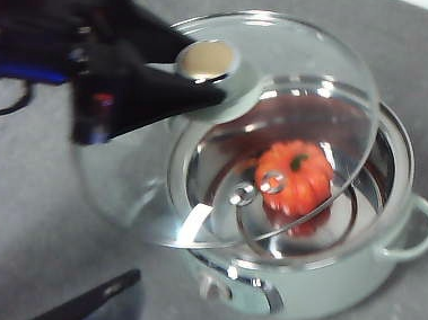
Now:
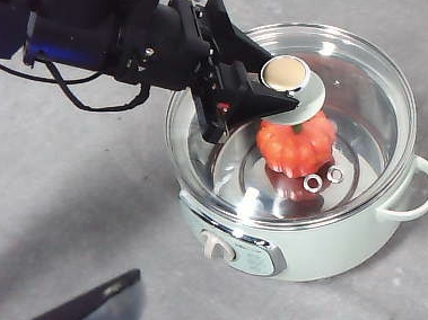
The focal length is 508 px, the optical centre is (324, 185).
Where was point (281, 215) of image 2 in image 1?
[278, 254]
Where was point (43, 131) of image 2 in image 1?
[44, 165]
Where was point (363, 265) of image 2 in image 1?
[361, 302]
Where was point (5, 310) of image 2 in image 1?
out of view
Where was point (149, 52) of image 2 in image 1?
moved
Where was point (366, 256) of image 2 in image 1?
[364, 293]
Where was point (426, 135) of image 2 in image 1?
[424, 172]
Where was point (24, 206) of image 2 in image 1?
[22, 241]
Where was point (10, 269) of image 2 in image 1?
[6, 305]
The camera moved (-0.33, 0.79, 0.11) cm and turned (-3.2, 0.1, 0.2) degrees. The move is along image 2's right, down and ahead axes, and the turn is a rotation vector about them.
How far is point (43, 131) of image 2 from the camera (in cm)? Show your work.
Match in image 1: (44, 165)
Lens distortion: small
With the camera's turn undone = (44, 165) rotated by (3.2, -0.1, -0.2) degrees = (42, 137)
Parallax in y = 137 − 131 = 6 px, too small to triangulate
Estimated depth ≈ 66.3 cm
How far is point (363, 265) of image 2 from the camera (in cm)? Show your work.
Match in image 1: (361, 302)
Lens distortion: small
With the camera's turn undone = (361, 302) rotated by (3.2, -0.1, -0.2) degrees = (360, 272)
Parallax in y = 272 − 265 = 7 px, too small to triangulate
Estimated depth ≈ 54.9 cm
